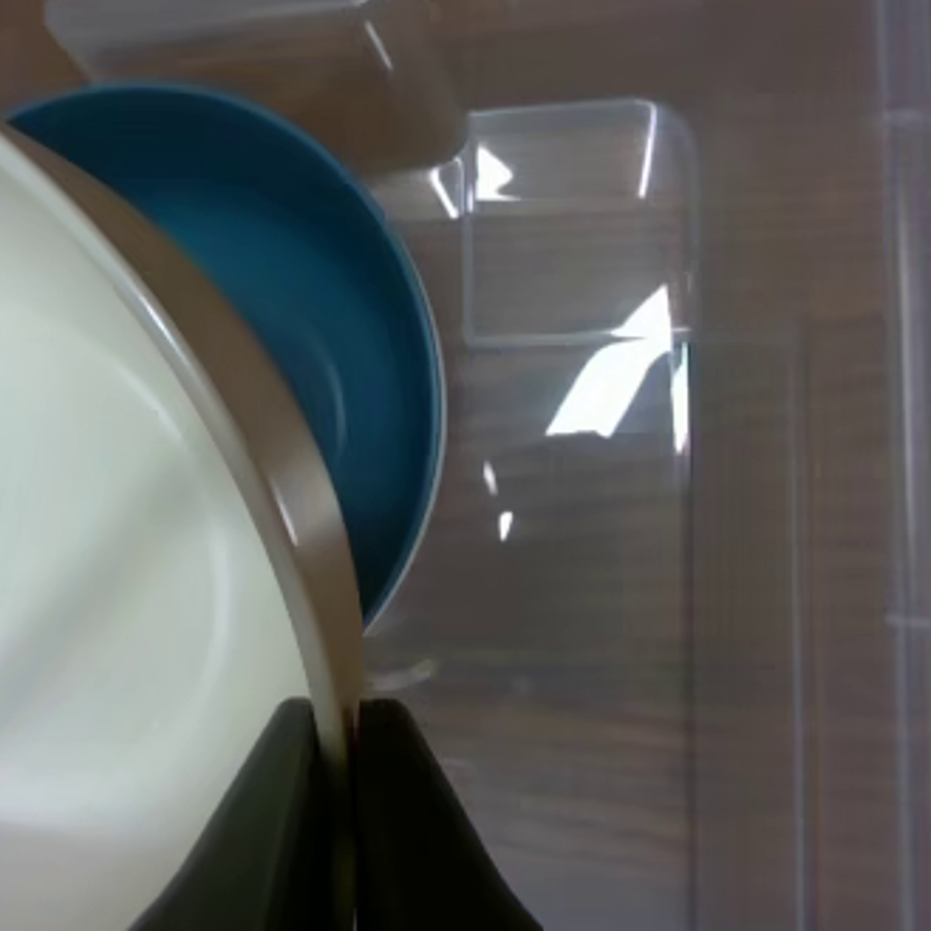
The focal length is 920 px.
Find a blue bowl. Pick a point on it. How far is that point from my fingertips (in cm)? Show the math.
Where the fingertips would meet: at (329, 755), depth ≈ 9.5 cm
Blue bowl: at (241, 191), depth ≈ 25.2 cm
Forward = object depth - fingertip depth = 25.2 - 9.5 = 15.7 cm
Right of the fingertips ≈ -2.4 cm
Down from the fingertips ≈ -9.7 cm
Straight-line distance = sqrt(forward^2 + right^2 + down^2) = sqrt(15.7^2 + (-2.4)^2 + (-9.7)^2) = 18.6 cm
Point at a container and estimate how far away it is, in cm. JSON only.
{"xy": [618, 97], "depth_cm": 28.6}
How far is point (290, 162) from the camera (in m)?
0.236
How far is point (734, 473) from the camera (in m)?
0.272
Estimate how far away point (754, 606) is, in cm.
26.9
